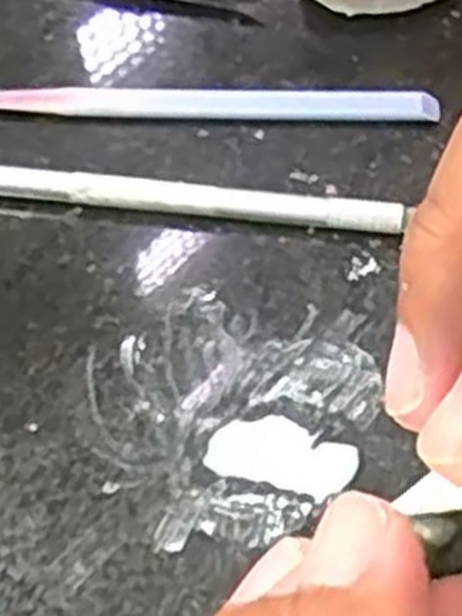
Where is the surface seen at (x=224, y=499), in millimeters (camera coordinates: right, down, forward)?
(-1, 42, 233)

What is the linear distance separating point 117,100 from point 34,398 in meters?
0.10

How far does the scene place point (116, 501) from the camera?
0.23 metres

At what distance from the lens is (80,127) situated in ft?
0.96

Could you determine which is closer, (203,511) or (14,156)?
(203,511)

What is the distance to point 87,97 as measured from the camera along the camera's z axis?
29.7cm

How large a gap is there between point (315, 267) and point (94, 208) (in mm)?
62

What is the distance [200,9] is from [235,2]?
0.037 ft

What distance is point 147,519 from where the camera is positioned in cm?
23.2

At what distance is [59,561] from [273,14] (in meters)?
0.17

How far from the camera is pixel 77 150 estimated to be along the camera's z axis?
0.949ft

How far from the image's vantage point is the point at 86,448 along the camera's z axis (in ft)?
0.79

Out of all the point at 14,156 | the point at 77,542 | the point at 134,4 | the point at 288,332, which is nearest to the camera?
the point at 77,542

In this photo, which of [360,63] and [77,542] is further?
[360,63]

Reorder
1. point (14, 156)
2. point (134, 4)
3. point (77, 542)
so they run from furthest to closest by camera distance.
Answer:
point (134, 4) > point (14, 156) > point (77, 542)

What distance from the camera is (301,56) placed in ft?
1.00

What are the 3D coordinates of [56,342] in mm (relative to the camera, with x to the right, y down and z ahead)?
(-43, 8, 257)

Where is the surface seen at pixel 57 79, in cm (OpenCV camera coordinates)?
(-5.2, -6.8, 30.4)

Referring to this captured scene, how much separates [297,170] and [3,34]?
0.350ft

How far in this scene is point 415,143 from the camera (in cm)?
28.2

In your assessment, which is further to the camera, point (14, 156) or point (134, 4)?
point (134, 4)

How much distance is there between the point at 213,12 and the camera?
0.32 m

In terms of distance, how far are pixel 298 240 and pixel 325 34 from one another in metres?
0.08
